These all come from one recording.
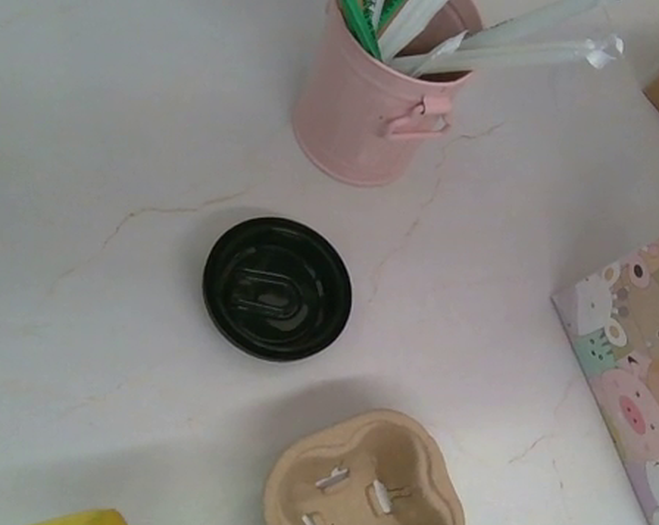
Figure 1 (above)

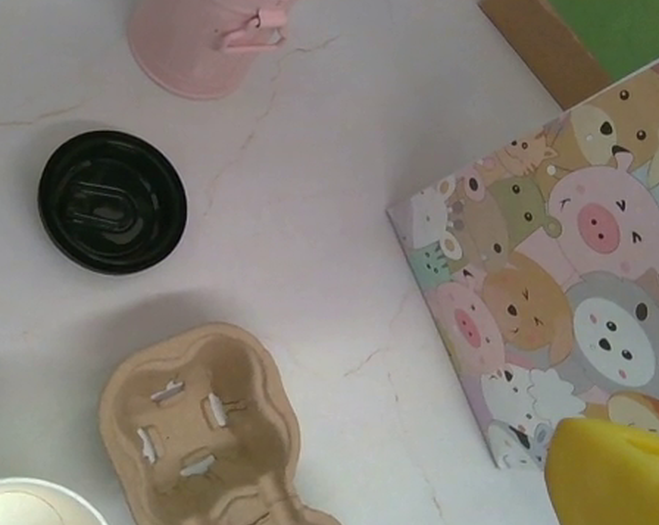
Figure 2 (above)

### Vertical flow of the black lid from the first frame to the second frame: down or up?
up

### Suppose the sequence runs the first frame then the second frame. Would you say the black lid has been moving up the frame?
yes

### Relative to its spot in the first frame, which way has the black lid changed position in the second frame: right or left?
left

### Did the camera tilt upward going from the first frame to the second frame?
no

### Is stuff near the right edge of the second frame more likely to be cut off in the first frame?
yes

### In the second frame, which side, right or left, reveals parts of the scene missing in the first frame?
right

